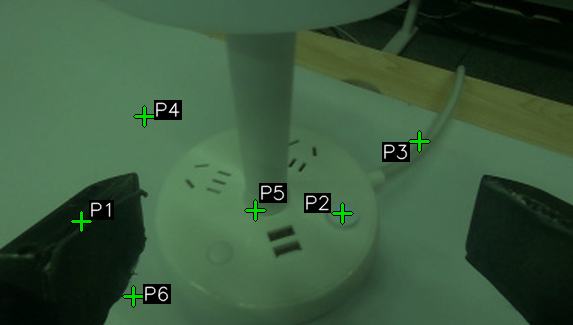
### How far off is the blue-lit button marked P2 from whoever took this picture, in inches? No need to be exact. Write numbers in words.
seven inches

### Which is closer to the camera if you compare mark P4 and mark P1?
mark P1

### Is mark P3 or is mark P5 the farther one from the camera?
mark P3

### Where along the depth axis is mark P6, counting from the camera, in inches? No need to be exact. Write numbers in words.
seven inches

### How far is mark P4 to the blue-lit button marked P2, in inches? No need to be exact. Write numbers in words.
seven inches

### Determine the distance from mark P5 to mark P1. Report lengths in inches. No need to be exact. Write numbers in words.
four inches

